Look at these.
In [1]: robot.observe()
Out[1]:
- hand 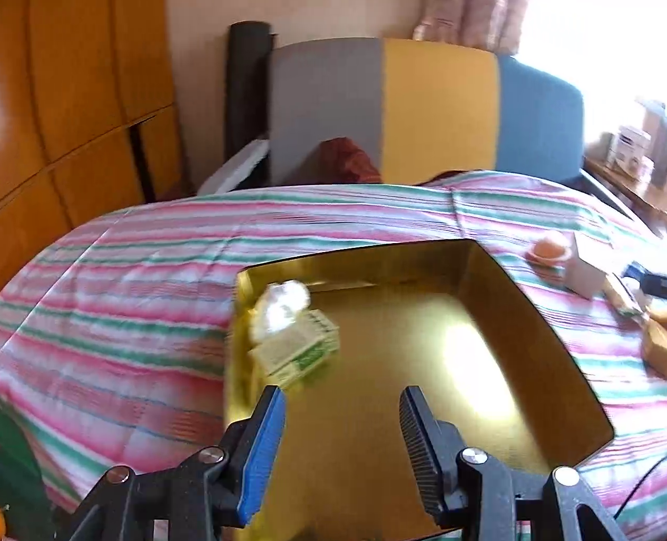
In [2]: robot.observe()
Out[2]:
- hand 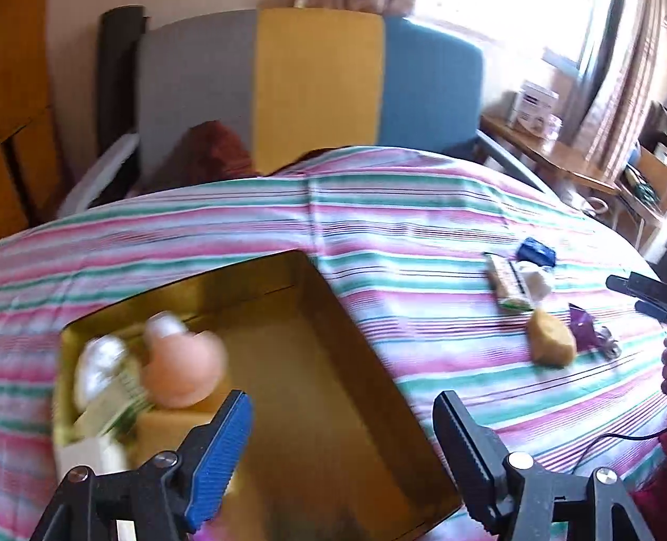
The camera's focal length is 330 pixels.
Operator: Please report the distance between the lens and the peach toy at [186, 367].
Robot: The peach toy at [186, 367] sits about 0.235 m away.
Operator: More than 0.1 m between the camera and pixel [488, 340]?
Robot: Yep
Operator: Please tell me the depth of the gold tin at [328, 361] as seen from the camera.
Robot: Roughly 0.295 m from the viewpoint.
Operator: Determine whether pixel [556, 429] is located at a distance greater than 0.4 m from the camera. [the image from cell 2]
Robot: Nope
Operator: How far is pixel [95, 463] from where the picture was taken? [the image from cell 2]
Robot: That's 0.150 m.
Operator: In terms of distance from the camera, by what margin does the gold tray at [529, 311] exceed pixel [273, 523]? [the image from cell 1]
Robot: Around 0.092 m, I think.
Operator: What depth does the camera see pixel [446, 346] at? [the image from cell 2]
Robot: The depth is 0.322 m.
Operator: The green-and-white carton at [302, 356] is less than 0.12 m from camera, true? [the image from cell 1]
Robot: Nope
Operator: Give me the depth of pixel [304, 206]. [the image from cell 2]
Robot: About 0.486 m.
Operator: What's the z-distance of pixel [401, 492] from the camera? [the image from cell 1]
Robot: I'd estimate 0.190 m.
